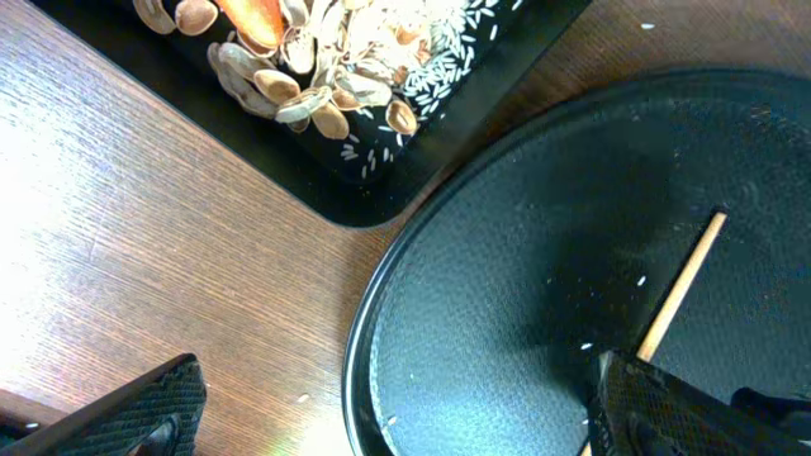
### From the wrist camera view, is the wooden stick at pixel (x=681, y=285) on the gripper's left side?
no

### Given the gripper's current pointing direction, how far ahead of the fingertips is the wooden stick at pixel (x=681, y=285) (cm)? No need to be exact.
around 14 centimetres

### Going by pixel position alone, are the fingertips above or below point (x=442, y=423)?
above

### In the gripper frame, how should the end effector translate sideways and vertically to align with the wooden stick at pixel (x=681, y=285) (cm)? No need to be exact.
17 centimetres right, 7 centimetres down

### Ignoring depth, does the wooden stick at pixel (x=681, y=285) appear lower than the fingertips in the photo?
no

